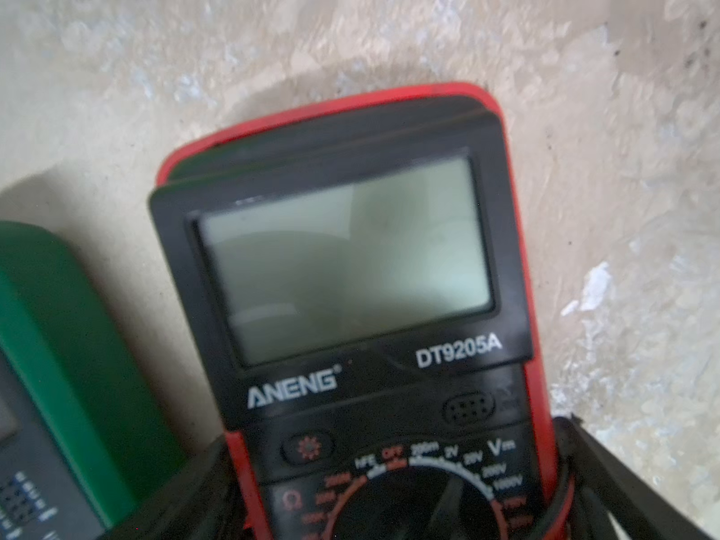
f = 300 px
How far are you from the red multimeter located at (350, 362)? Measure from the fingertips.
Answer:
4.0 cm, roughly.
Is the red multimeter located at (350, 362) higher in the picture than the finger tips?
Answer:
Yes.
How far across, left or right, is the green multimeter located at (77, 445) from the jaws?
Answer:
8.6 cm left or so.
